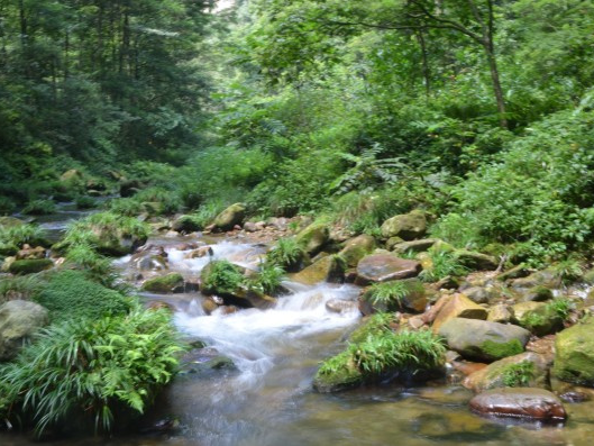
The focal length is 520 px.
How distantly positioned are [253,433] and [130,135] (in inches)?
1067

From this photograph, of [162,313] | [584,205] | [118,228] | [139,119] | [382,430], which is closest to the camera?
[382,430]

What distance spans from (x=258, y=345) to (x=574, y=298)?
163 inches

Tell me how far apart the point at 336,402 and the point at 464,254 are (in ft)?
13.4

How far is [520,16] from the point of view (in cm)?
1368

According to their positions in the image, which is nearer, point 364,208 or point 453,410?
point 453,410

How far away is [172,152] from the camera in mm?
30211

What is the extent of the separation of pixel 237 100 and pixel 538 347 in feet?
47.7

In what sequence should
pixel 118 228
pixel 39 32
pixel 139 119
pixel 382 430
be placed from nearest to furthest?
pixel 382 430, pixel 118 228, pixel 39 32, pixel 139 119

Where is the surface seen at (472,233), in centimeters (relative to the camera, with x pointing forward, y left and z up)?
(881, -298, -17)

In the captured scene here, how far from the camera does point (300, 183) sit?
14032 millimetres

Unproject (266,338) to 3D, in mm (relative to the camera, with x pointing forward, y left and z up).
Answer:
(7057, 414, -1579)

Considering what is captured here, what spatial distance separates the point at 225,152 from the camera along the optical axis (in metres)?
17.6

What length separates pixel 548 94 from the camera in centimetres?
1129

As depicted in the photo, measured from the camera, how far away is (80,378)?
4541 millimetres

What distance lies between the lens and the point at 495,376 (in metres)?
5.11

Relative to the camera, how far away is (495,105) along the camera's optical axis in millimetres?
12023

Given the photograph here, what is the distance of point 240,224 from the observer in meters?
14.1

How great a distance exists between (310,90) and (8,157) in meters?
11.5

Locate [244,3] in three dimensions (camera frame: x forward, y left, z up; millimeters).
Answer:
(43329, 4424, 18359)

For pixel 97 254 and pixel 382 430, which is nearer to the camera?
pixel 382 430

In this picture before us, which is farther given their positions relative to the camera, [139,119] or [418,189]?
[139,119]

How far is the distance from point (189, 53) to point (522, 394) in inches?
1202
